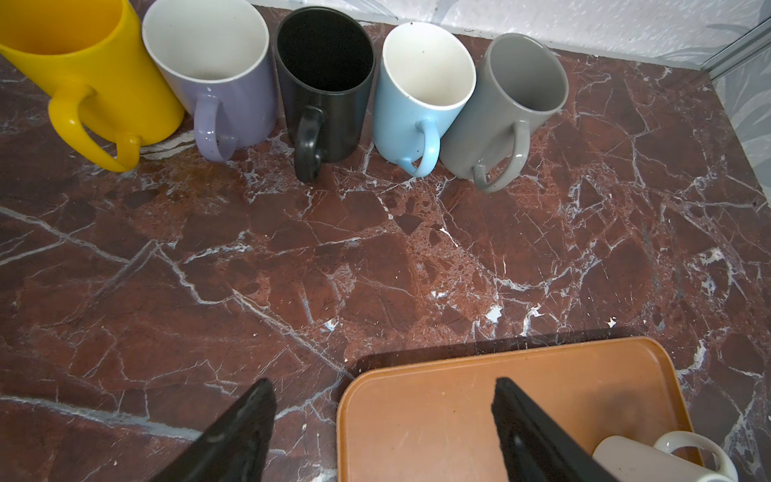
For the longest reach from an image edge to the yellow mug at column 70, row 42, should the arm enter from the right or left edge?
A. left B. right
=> B
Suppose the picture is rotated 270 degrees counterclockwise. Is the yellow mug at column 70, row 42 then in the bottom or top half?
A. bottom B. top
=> B
